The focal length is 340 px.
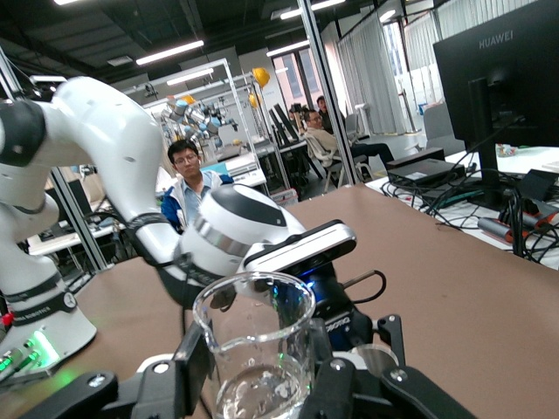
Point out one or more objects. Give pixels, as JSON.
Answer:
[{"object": "beaker", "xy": [257, 349]}]

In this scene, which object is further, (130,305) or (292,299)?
(130,305)

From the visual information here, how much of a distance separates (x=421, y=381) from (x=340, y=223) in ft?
0.867

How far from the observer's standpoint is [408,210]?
3.357 ft

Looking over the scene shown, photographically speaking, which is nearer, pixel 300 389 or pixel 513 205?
pixel 300 389

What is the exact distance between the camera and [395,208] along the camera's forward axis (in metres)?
1.072

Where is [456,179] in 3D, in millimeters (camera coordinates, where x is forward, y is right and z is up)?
(1095, 569, 103)

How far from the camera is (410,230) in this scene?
2.930 feet

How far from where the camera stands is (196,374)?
131mm

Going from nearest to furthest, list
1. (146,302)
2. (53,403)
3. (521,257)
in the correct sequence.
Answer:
(53,403) < (521,257) < (146,302)

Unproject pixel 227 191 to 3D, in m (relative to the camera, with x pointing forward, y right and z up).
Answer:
(0.405, -0.065, 0.023)

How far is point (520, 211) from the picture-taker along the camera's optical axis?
0.677 meters

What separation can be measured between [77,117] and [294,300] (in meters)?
0.499

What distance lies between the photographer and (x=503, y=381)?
0.411 metres

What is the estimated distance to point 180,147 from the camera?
2.092 metres

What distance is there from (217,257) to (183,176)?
1.814 m

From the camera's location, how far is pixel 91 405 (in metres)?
0.097

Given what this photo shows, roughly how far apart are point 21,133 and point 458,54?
1.047m
